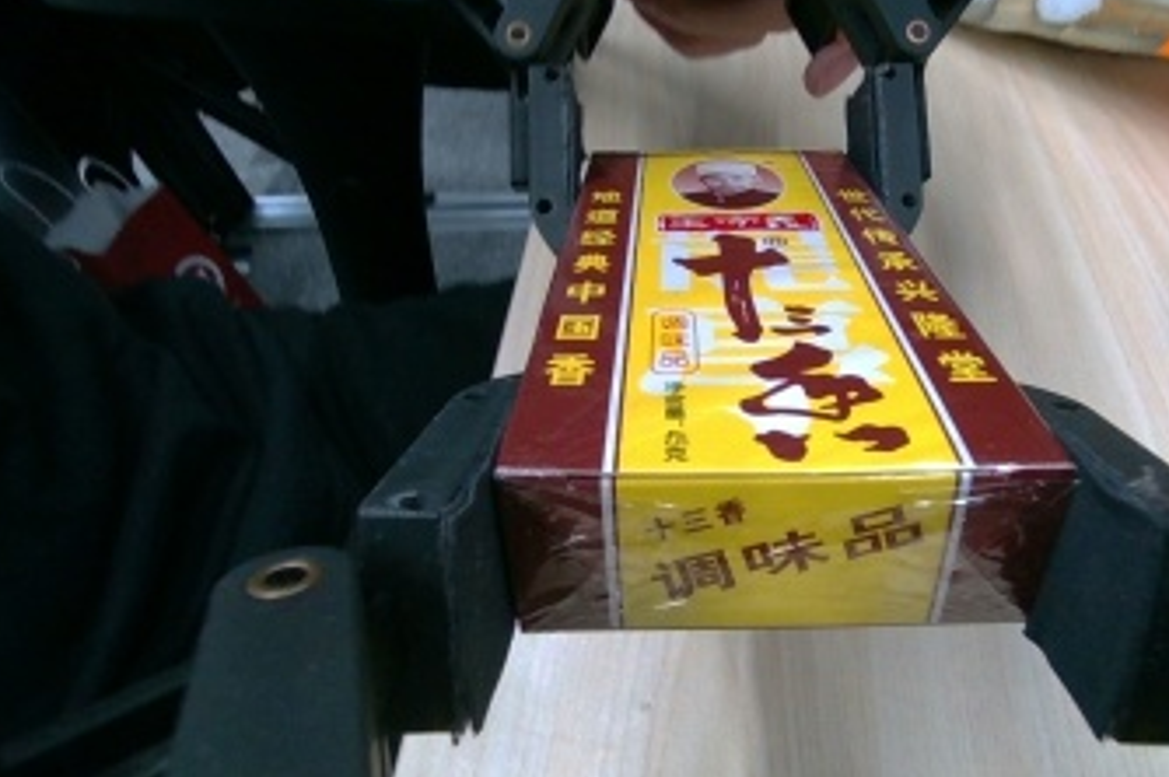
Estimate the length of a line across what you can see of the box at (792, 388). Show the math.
Physical size ≈ 5.5 cm
Edge pixels: (518, 393), (1014, 384)
Size in pixels = √((1014 − 518)² + (393 − 384)²) = 496 px
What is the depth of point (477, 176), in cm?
130.8
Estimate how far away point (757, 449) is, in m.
0.075
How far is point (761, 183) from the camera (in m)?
0.159
